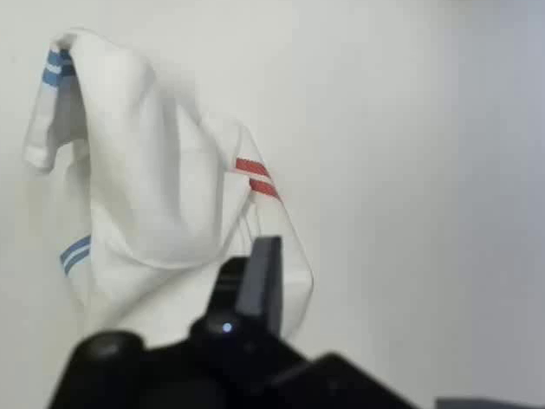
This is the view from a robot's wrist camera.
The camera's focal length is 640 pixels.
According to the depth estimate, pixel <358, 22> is 19 inches from the camera.
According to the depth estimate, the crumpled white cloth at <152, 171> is 19 inches from the camera.
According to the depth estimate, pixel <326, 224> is 21 inches from the camera.
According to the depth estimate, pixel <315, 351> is 22 inches from the camera.
